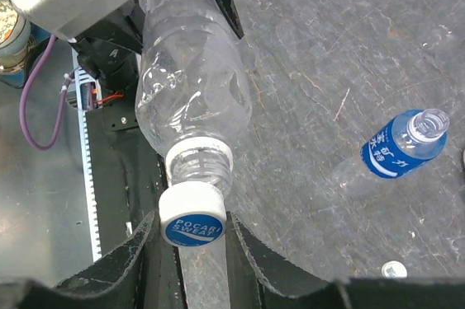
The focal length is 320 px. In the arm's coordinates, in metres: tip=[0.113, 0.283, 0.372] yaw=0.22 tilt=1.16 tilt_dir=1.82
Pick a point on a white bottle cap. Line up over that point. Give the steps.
White bottle cap: pixel (192, 209)
Spot straight below the gripper: (195, 220)
Offset right in the picture ~ 0.000 m
Offset up in the picture ~ 0.001 m
Picture right, in the arm's axes = (cos(yaw), sin(yaw)) = (cos(0.22), sin(0.22)) = (0.976, 0.218)
Picture up, in the arm's axes = (-sin(yaw), cos(yaw)) = (-0.218, 0.976)
Move = offset right * picture right + offset up * picture up = 0.000 * (0.976, 0.218) + 0.001 * (-0.218, 0.976) = (0.000, 0.001) m
New position = tip + move = (0.113, 0.283) + (0.000, 0.001) = (0.113, 0.284) m
Distance to move = sqrt(0.000**2 + 0.001**2) = 0.001 m
Already lined up (within 0.02 m)? 0.001 < 0.02, so yes
